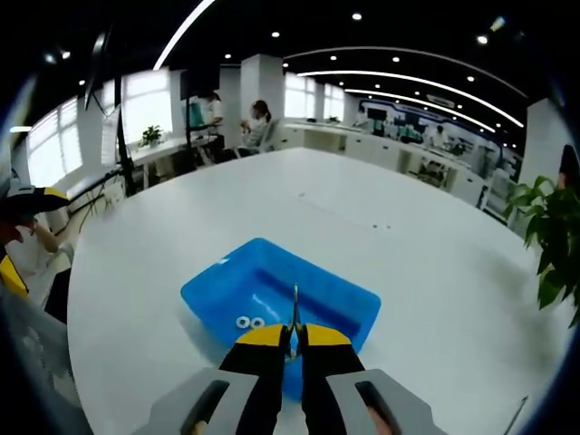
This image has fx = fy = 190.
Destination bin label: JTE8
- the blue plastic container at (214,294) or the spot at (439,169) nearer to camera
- the blue plastic container at (214,294)
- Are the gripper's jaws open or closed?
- Closed, or nearly closed
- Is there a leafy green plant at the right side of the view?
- Yes, there is a leafy green plant on the right.
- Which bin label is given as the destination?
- JTE8
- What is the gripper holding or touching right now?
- It seems to hold a small, thin object between its tips, though what it is isn't clear.
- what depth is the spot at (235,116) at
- 3806mm
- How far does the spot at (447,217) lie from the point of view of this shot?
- 420mm
